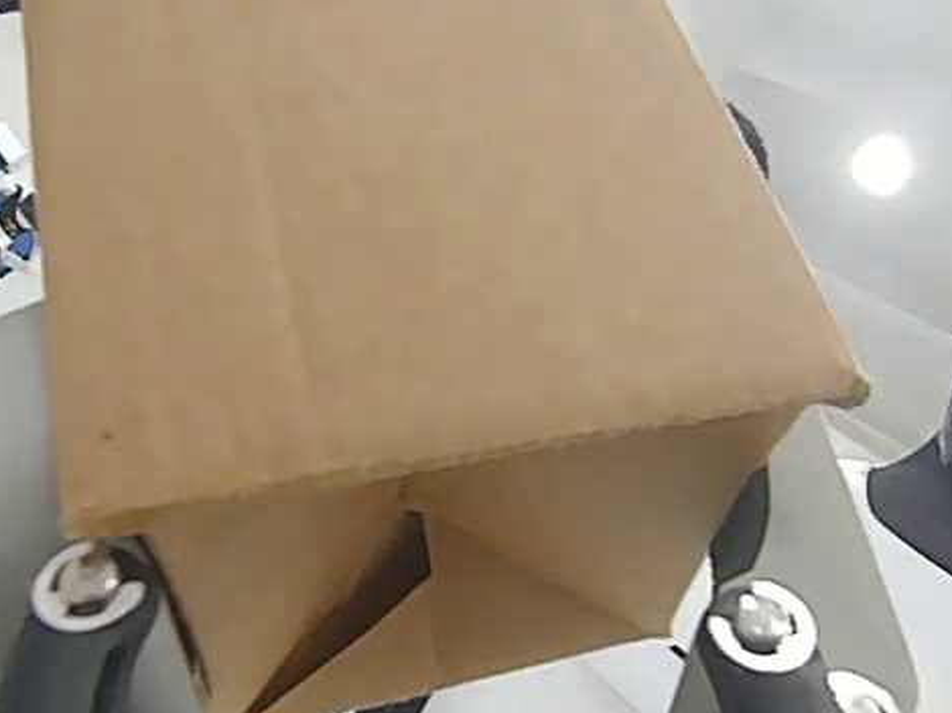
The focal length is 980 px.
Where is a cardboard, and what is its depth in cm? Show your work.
Pixel: (439, 309)
Edges: (50, 350), (816, 286)
Span in pixels = sqrt((816 - 50)^2 + (350 - 286)^2) = 769 px
Physical span: about 7.4 cm
Depth = focal length * physical span / span in pixels = 980 * 7.4 / 769 = 9.4 cm
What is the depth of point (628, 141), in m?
0.105
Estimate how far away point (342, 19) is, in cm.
11.1
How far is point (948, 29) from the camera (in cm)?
388.1
